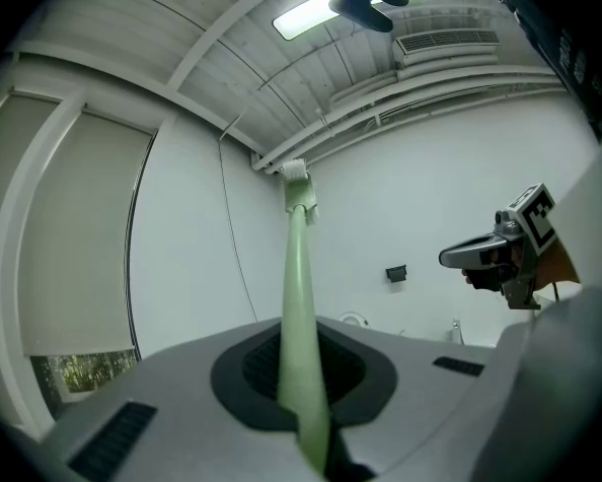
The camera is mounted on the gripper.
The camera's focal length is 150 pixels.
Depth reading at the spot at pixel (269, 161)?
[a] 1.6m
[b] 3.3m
a
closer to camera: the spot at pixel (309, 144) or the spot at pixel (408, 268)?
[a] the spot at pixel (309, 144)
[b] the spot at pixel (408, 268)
b
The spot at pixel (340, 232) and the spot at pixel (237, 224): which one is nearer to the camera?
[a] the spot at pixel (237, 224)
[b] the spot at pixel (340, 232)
a
